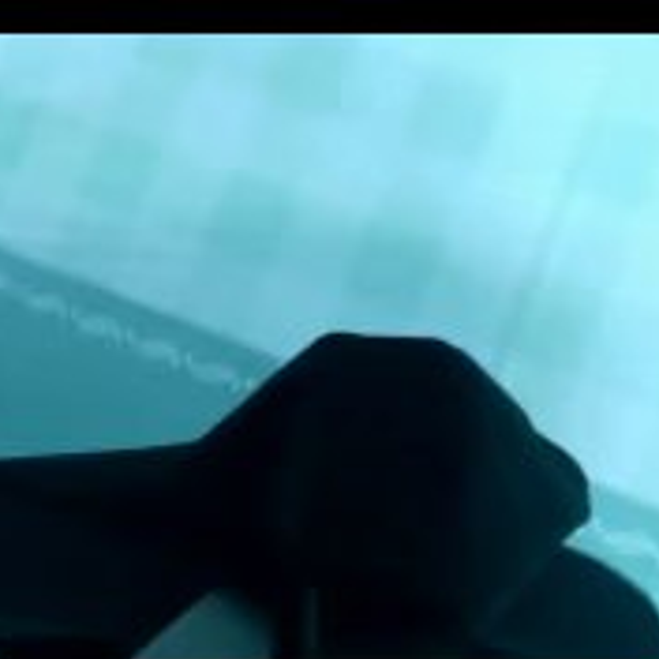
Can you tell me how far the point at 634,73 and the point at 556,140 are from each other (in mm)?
46

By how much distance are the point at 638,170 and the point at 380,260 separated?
12.5cm

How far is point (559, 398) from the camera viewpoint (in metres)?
0.399

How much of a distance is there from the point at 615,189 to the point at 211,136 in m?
0.199

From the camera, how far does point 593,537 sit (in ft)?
1.270

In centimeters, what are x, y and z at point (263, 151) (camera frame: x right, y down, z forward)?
(-3.4, -9.0, 44.4)

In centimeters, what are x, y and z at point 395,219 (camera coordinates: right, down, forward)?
(3.2, -5.4, 42.8)

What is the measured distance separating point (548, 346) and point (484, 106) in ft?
0.398

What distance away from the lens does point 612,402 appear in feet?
1.298

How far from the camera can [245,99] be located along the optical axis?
0.448m

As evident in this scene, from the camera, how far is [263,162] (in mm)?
443

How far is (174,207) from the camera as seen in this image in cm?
43.9

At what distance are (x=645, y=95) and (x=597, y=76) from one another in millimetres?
24

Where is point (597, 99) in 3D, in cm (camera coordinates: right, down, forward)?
(12.5, -10.8, 42.1)

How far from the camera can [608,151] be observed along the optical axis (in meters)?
0.416

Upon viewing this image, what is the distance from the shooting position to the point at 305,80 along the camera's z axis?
446 mm

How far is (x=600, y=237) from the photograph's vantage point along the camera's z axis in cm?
41.0

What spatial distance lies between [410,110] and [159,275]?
0.488ft
